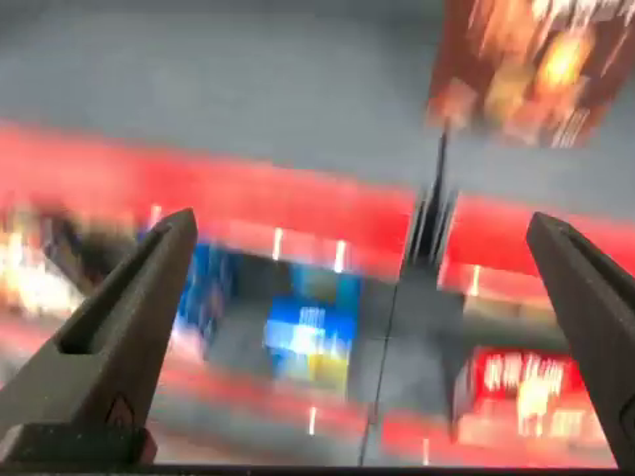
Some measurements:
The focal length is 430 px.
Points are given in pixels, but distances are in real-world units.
**Based on this photo, what's the distance between the spot at pixel (332,135) and the spot at pixel (344,213)?**
4.8 centimetres.

**Report the depth value at the spot at pixel (200,86).**
27.8 centimetres.

**How far is the spot at pixel (19,234) from me, looking through this camera?**
55.4 centimetres.

**From the camera's point of view, is the spot at pixel (211,348) more than 120 centimetres away?**
No.

**Say which is more distant from the camera: the spot at pixel (332,135) or the spot at pixel (401,56).**
The spot at pixel (401,56).

**From this vantage point, how far off is the spot at pixel (279,393)?**
58.2 centimetres.

